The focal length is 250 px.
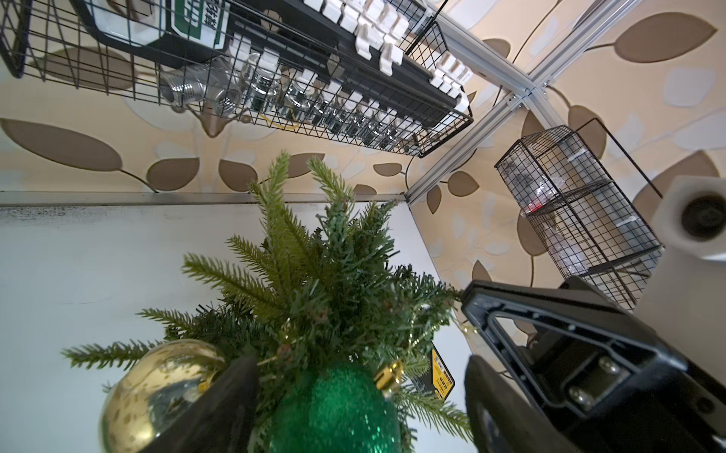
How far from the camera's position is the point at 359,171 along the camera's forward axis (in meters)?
0.653

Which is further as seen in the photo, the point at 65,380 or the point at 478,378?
the point at 65,380

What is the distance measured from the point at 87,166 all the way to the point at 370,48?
1.504ft

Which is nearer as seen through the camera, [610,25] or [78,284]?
[78,284]

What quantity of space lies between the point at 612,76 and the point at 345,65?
0.573 meters

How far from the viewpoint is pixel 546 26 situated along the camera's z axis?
0.464 meters

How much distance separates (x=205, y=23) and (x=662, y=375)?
32.1 centimetres

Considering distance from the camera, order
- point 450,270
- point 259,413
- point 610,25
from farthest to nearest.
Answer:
point 450,270, point 610,25, point 259,413

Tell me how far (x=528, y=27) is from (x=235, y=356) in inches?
24.80

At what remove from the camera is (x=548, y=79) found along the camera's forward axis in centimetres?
54.6

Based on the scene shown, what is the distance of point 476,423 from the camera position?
0.280 ft

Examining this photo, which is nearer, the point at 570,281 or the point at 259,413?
the point at 259,413

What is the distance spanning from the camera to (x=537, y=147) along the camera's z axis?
54.9 cm

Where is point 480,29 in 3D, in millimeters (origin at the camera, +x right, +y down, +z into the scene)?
(197, -306, 420)

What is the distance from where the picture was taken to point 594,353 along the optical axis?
13.3cm

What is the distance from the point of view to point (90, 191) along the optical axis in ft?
1.353

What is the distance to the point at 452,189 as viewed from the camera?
0.765 meters

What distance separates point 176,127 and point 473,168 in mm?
677

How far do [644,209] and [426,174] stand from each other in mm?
472

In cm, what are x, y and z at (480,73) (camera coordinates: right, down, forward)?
(23.9, -28.8, 51.0)

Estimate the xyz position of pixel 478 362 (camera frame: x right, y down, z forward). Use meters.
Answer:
(0.040, 0.045, 0.088)

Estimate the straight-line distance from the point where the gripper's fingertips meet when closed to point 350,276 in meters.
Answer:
0.060

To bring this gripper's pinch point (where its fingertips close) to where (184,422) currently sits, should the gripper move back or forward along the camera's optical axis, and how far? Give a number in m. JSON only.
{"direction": "back", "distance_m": 0.032}

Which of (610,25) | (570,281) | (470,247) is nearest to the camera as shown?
(570,281)

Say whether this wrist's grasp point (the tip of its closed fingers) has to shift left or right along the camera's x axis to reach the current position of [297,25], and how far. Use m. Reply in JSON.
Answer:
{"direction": "left", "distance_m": 0.047}

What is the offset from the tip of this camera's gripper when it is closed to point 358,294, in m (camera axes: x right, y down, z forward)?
(-0.002, -0.012, 0.056)

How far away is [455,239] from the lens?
76.6 cm
